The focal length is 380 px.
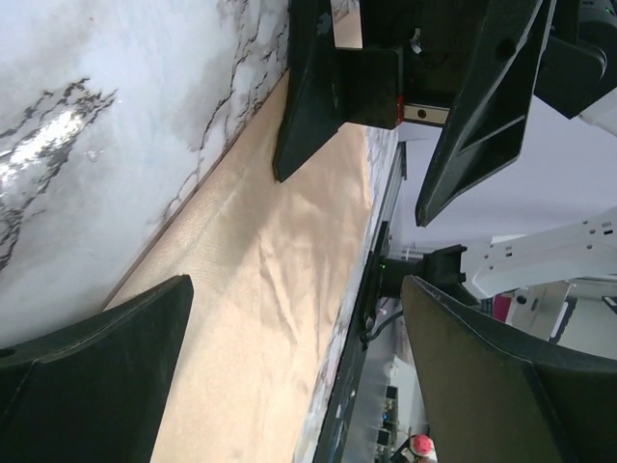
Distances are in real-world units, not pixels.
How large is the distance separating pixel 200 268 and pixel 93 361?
0.083 metres

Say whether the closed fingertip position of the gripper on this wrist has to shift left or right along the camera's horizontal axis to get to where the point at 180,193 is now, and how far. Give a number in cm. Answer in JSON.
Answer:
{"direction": "left", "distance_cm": 4.5}

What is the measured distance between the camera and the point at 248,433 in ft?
0.738

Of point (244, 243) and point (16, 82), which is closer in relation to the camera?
point (16, 82)

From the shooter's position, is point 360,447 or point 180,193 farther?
point 360,447

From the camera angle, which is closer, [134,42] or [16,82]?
[16,82]

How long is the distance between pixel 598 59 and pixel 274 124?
0.202 metres

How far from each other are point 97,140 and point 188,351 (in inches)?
3.70

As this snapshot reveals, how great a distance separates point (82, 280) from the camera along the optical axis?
0.110 metres

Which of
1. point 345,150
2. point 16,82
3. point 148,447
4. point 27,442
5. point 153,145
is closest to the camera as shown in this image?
point 27,442

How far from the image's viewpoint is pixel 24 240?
3.69 inches

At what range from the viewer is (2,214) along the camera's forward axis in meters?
0.088

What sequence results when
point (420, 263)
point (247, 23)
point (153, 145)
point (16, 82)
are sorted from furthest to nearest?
point (420, 263) > point (247, 23) > point (153, 145) > point (16, 82)

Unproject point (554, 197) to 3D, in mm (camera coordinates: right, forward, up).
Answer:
(505, 774, 80)

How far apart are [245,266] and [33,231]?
11.4 cm

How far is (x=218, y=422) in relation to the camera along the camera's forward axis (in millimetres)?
191

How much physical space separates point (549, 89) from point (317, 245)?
0.199m

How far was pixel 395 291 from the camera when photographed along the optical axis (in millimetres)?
575

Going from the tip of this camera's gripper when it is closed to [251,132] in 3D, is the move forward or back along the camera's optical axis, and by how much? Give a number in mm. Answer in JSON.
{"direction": "forward", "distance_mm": 45}

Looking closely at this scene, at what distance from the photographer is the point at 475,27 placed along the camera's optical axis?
18.5 centimetres

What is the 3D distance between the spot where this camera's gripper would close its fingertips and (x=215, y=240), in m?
0.047

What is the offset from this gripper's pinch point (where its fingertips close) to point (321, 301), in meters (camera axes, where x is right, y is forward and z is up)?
(0.016, 0.193, -0.040)

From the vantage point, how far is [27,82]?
3.57 inches

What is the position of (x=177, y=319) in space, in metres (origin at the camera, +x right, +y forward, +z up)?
(-0.047, 0.133, -0.030)

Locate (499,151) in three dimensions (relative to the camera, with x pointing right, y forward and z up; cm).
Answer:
(10.1, 20.1, 4.5)

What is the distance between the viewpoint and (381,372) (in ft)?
2.638

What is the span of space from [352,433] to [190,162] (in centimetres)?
53.4
